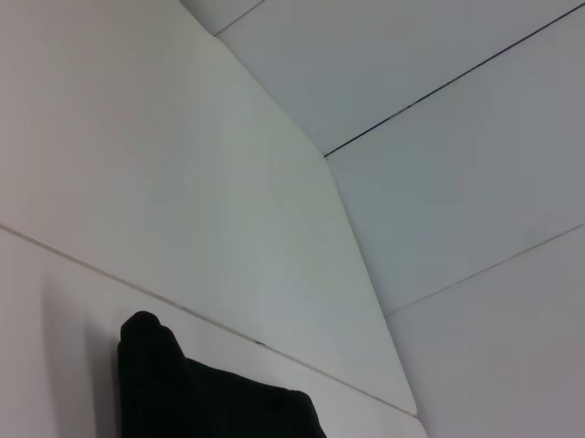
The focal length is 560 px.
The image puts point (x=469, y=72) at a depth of 43 inches.
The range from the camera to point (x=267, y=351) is 22 inches.
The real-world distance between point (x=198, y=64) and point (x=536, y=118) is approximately 23 inches.
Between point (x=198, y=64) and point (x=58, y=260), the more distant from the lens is point (x=198, y=64).
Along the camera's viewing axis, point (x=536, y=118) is 38 inches out.
